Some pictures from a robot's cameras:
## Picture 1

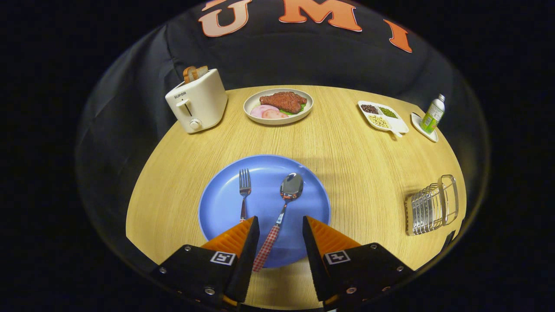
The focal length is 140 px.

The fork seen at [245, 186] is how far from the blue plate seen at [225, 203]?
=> 0.049 m.
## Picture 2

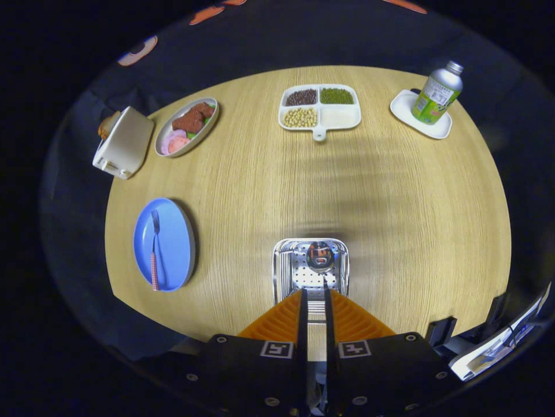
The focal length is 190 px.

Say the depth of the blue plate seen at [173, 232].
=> 0.343 m.
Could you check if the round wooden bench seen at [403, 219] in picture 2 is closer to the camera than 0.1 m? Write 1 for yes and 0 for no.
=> 0
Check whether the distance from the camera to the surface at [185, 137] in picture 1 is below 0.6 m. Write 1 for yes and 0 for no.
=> 1
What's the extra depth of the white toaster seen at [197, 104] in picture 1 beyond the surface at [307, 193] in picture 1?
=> 0.063 m.
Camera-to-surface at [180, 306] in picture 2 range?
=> 0.320 m.
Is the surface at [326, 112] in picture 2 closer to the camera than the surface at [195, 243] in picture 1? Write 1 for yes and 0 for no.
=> 0
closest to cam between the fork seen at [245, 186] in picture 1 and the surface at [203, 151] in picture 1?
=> The fork seen at [245, 186] in picture 1.
